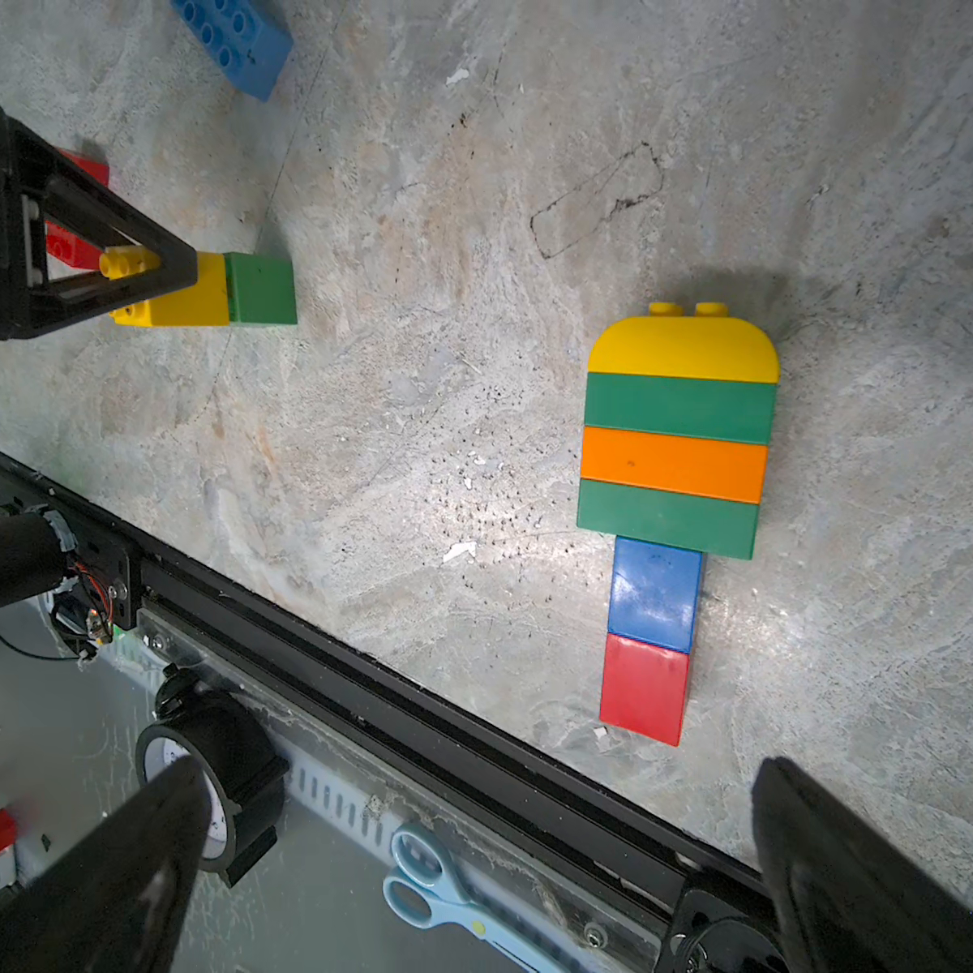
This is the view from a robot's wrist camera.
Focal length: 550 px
Own-frame vertical TCP shift toward the green brick seen at (640,403) ... Up
the green brick seen at (640,403) left/right of gripper ... Right
fingertip plane to the red lego brick seen at (640,683) ... 10.1 cm
the green brick seen at (640,403) distance from lens ... 20.0 cm
side shift to align with the red lego brick seen at (640,683) ... Right 6.6 cm
